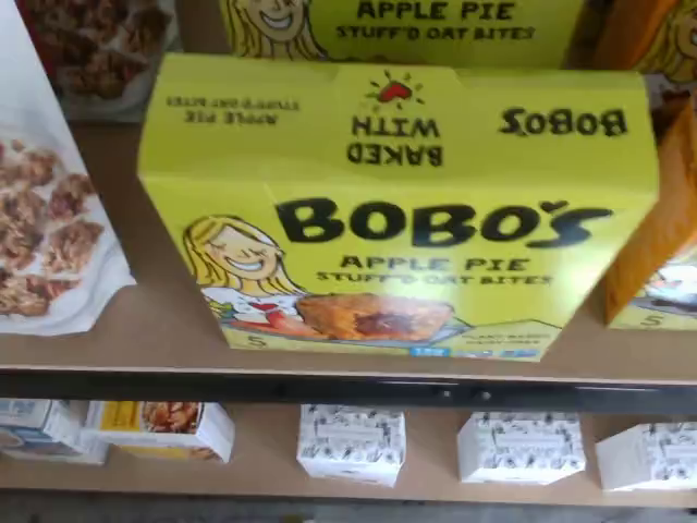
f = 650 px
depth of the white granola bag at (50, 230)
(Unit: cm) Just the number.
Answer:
28.0
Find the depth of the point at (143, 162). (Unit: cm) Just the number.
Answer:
19.7
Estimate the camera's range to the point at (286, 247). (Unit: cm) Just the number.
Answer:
22.6
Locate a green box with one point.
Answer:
(404, 206)
